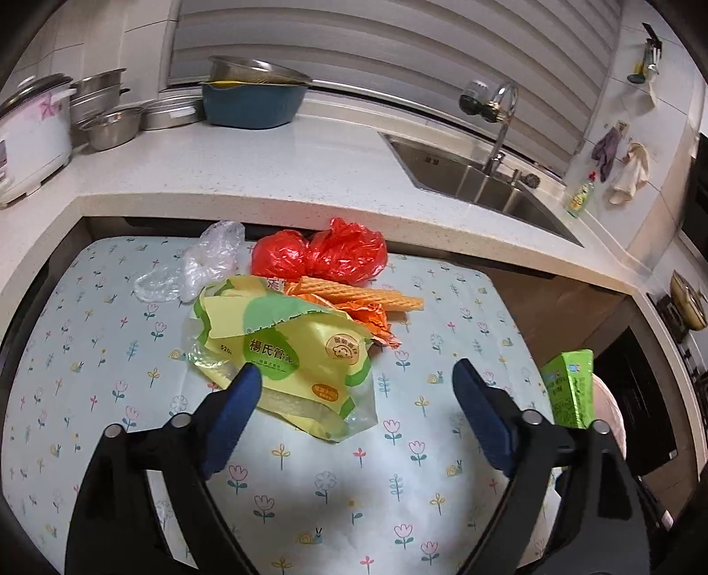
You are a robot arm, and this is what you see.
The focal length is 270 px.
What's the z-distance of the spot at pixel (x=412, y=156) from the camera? Approximately 755 mm.
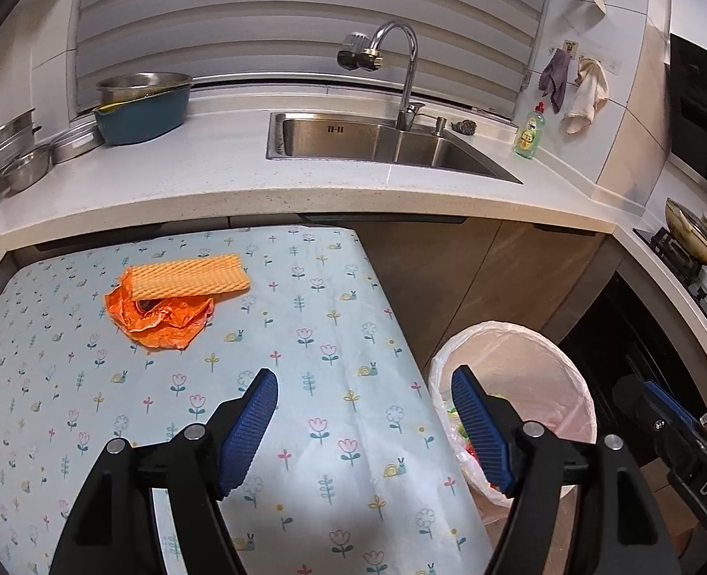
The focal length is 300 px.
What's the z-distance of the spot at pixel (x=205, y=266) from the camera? Approximately 312 mm.
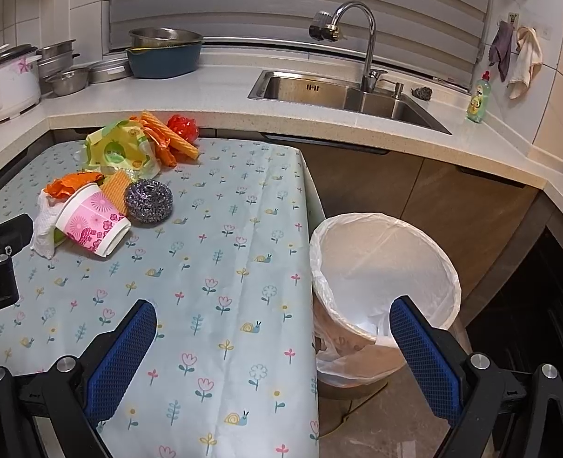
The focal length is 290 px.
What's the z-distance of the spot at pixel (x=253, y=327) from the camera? Approximately 285 mm.
